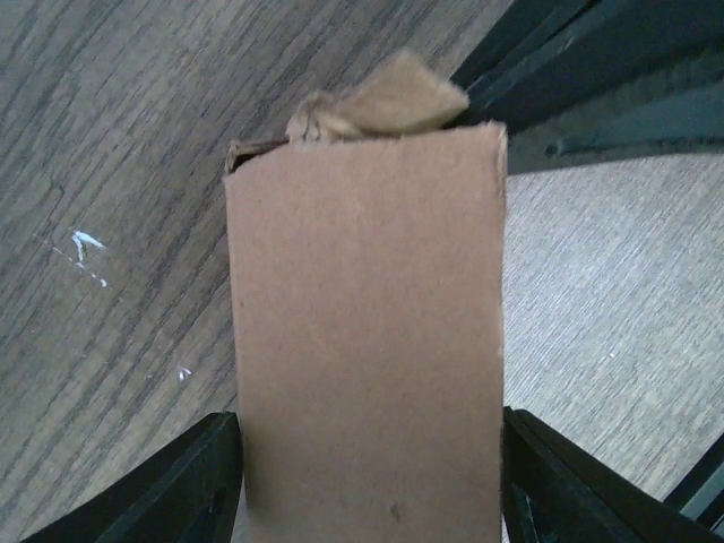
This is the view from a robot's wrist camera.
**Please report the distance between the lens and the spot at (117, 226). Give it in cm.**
Maybe 17.0 centimeters.

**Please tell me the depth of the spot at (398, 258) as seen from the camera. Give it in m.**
I'd estimate 0.069 meters.

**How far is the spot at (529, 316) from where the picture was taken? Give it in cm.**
The spot at (529, 316) sits about 18.2 centimeters away.

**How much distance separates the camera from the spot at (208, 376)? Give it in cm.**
That's 17.8 centimeters.

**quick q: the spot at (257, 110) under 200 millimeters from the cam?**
yes

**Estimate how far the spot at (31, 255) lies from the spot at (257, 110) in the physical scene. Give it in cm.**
I'd say 10.4 centimeters.

